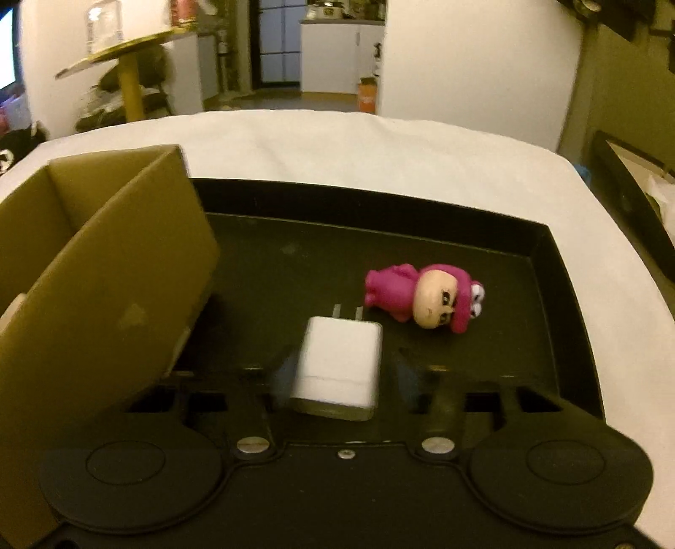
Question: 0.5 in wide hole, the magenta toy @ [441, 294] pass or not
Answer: No.

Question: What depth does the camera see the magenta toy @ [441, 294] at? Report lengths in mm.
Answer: Maybe 148 mm.

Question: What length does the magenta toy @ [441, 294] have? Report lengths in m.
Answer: I make the magenta toy @ [441, 294] about 0.062 m.

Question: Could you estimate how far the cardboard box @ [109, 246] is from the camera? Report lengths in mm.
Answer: The depth is 86 mm.

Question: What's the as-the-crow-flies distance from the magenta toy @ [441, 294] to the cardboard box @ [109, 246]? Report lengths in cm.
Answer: About 14.4 cm.

